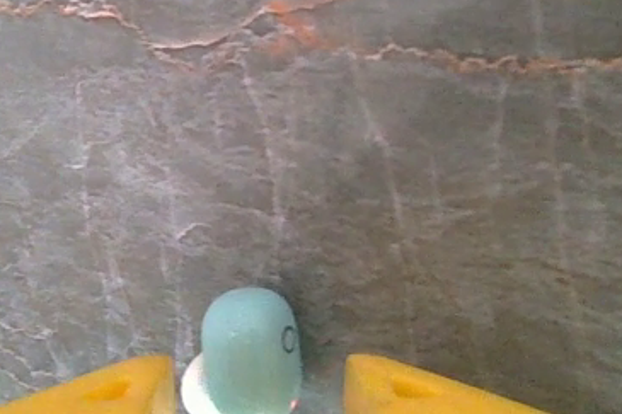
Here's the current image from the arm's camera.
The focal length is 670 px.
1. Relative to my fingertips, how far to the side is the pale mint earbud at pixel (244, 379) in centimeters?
Probably 0.2 cm left.
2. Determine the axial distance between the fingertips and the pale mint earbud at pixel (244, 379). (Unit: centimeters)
Roughly 0.6 cm ahead of the tips.
